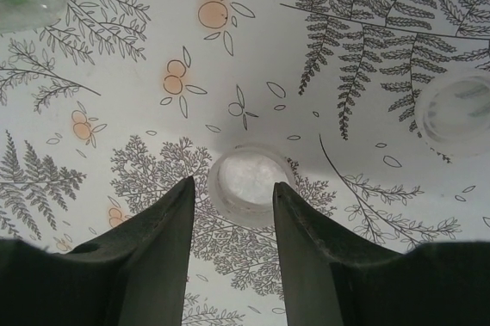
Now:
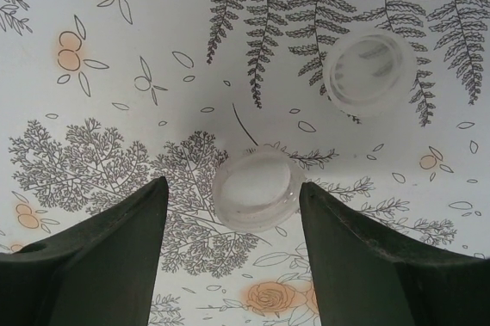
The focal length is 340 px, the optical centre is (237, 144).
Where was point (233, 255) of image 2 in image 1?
hidden
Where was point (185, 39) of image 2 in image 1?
[280, 72]
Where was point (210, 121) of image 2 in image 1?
[295, 149]
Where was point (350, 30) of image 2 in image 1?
[447, 70]
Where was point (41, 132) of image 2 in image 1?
[140, 146]
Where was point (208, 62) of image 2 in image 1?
[300, 93]
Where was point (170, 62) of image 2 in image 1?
[263, 91]
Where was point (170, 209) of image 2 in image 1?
[246, 228]
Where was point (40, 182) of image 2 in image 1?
[133, 191]
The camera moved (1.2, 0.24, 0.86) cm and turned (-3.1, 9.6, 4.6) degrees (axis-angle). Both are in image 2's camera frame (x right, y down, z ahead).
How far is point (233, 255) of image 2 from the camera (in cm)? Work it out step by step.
Same point in image 1: hidden, so can't triangulate
Depth: about 18.5 cm
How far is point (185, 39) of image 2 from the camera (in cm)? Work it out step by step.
Same point in image 1: (280, 72)
Lens distortion: small
Without the rotation = (280, 72) rotated by (3.1, -9.6, -4.6) degrees = (216, 52)
Disparity in x = 216 - 185 = 31 px
Pixels from centre = 216 - 237 = -21 px
Depth = (focal length * move right - pixels from centre * move ahead) / disparity = (340 * 1.2 - (-21) * 0.86) / 31 = (408 - (-18.06)) / 31 = 426.06 / 31 = 13.7 cm
